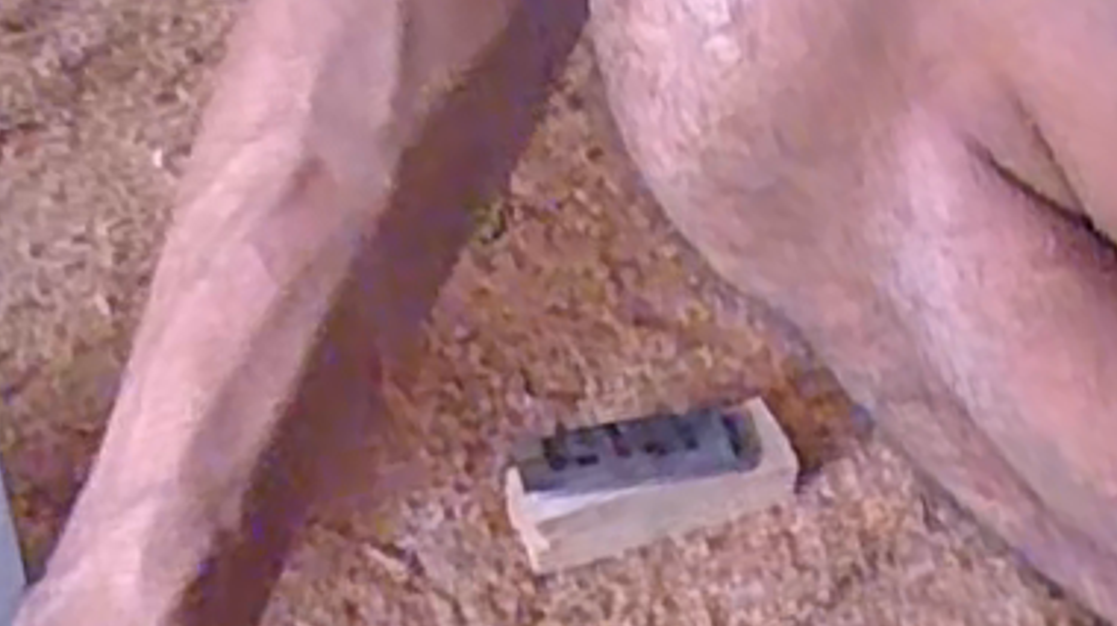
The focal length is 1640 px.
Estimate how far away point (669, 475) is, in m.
0.620
